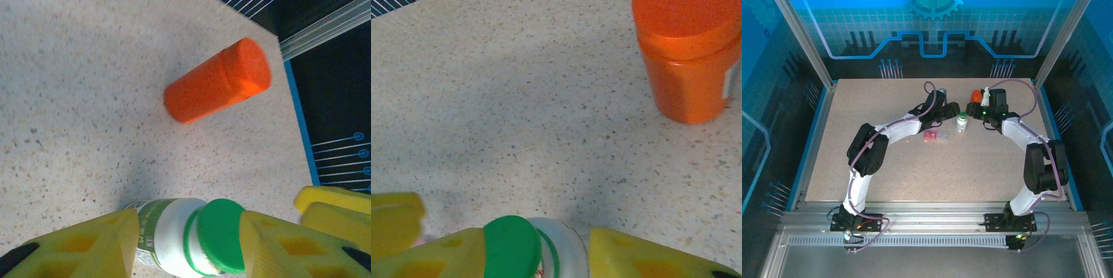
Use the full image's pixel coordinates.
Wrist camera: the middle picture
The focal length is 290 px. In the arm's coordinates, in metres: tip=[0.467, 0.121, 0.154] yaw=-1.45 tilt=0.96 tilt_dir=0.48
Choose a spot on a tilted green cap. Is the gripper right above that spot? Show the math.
Tilted green cap: at (509, 257)
Spot straight below the gripper: (624, 252)
Gap right in the image ~ -0.027 m
Gap up in the image ~ -0.004 m
Image right, in the arm's axes = (cos(yaw), sin(yaw)) = (cos(-1.45), sin(-1.45)) = (0.121, -0.993)
Image up, in the arm's axes = (-sin(yaw), cos(yaw)) = (0.993, 0.121)
Move = gap right * image right + gap up * image up = -0.027 * (0.121, -0.993) + (-0.004) * (0.993, 0.121) = (-0.007, 0.026) m
Target = tip + move = (0.467, 0.121) + (-0.007, 0.026) = (0.460, 0.147) m
Length of the move = sqrt((-0.007)**2 + 0.026**2) = 0.027 m
Lined up (within 0.02 m)? 0.027 >= 0.02, so no
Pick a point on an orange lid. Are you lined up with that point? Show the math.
Orange lid: at (693, 0)
Spot straight below the gripper: (624, 252)
Gap right in the image ~ 0.066 m
Gap up in the image ~ 0.100 m
Image right, in the arm's axes = (cos(yaw), sin(yaw)) = (cos(-1.45), sin(-1.45)) = (0.121, -0.993)
Image up, in the arm's axes = (-sin(yaw), cos(yaw)) = (0.993, 0.121)
Move = gap right * image right + gap up * image up = 0.066 * (0.121, -0.993) + 0.100 * (0.993, 0.121) = (0.107, -0.053) m
Target = tip + move = (0.467, 0.121) + (0.107, -0.053) = (0.574, 0.068) m
Length of the move = sqrt(0.107**2 + (-0.053)**2) = 0.119 m
Lined up (within 0.02 m)? 0.119 >= 0.02, so no
